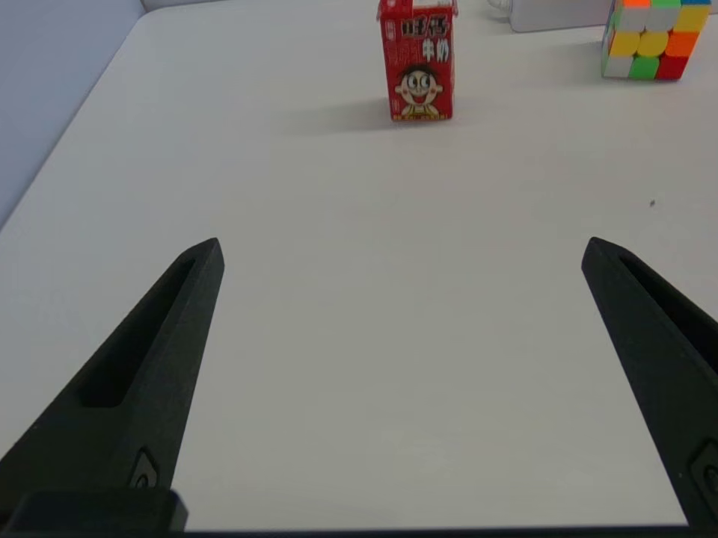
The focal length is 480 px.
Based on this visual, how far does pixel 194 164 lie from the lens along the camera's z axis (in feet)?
1.272

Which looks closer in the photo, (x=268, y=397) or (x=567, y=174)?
(x=268, y=397)

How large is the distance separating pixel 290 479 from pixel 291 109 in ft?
0.983

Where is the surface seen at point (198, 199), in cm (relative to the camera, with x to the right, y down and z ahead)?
(-11.9, -5.2, 36.3)

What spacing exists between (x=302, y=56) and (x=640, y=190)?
1.053 feet

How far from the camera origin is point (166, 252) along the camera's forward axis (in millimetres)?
336

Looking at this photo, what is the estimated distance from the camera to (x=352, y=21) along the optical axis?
488 millimetres

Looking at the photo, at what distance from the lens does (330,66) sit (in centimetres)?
44.5

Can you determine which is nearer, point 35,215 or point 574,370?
point 574,370

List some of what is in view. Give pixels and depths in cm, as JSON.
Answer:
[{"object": "cube", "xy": [654, 37], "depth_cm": 34.4}, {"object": "carton", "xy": [418, 63], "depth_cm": 34.0}]

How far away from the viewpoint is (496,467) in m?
0.221

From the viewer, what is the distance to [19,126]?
1.308 feet

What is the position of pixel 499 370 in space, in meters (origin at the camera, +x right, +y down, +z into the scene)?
(0.074, 0.053, 0.249)

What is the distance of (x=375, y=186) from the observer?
0.344 meters

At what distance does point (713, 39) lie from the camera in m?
0.388

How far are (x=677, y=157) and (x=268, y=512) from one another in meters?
0.333

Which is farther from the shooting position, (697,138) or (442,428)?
(697,138)

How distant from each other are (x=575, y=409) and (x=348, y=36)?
398 mm
